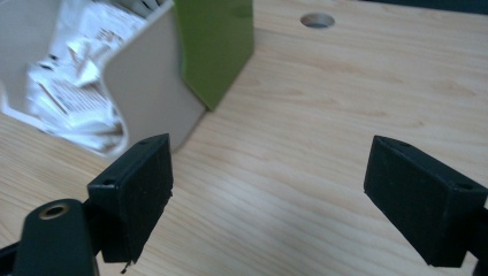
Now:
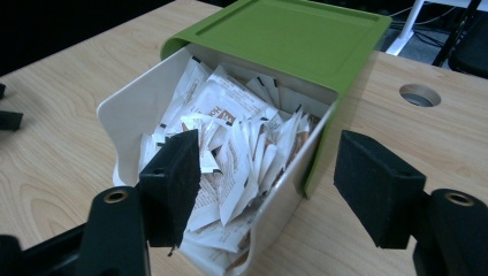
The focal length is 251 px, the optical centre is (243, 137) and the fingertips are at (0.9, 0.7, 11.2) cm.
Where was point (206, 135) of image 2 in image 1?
[92, 53]
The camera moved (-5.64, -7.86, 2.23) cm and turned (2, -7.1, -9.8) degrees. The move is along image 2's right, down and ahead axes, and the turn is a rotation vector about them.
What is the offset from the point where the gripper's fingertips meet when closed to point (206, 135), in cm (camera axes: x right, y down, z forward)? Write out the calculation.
Match in image 1: (92, 53)
Lens distortion: small
Corrected for the turn = (92, 53) rotated by (-2, 7.1, 9.8) degrees = (147, 47)
Parallax in y = 47 - 135 = -88 px
Pixels from centre = 47 - 137 = -90 px
Depth = (focal length * move down - pixels from centre * move ahead) / parallax = (251 * (-7.86) - (-90) * 2.23) / (-88) = (-1972.86 - (-200.7)) / (-88) = -1772.16 / (-88) = 20.1 cm
Right of the camera = (x - centre x) * depth / focal length = (206 - 243) * 20.1 / 251 = -3.0 cm
Down from the camera = (y - centre y) * depth / focal length = (135 - 137) * 20.1 / 251 = -0.2 cm
Offset = (right, down, depth) - fingertips = (-3.0, -0.2, 20.1) - (0.9, 0.7, 11.2) = (-3.9, -0.9, 8.9) cm
Between the fingers? no
